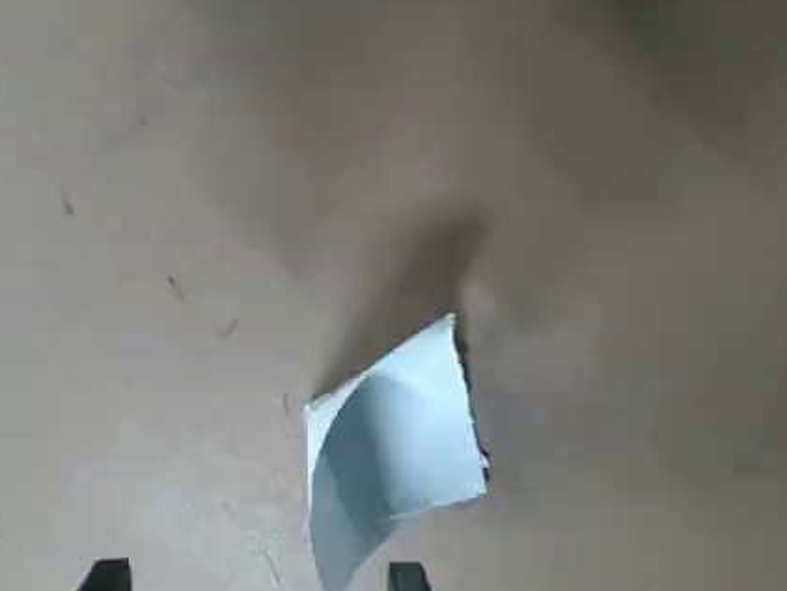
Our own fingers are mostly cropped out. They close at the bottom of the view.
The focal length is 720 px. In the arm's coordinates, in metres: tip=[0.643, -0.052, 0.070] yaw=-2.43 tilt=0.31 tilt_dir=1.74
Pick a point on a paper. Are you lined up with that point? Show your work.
Paper: pixel (398, 440)
Going straight down, the gripper lands at: (304, 457)
Error right in the image ≈ 0.026 m
Error up in the image ≈ 0.003 m
Image right, in the arm's axes = (cos(yaw), sin(yaw)) = (cos(-2.43), sin(-2.43)) = (-0.757, -0.653)
Image up, in the arm's axes = (-sin(yaw), cos(yaw)) = (0.653, -0.757)
Move = error right × image right + error up × image up = 0.026 × (-0.757, -0.653) + 0.003 × (0.653, -0.757) = (-0.018, -0.019) m
New position = tip + move = (0.643, -0.052) + (-0.018, -0.019) = (0.625, -0.071) m
Distance to move = √((-0.018)² + (-0.019)²) = 0.026 m
Lined up (within 0.02 m)? 0.026 ≥ 0.02, so no
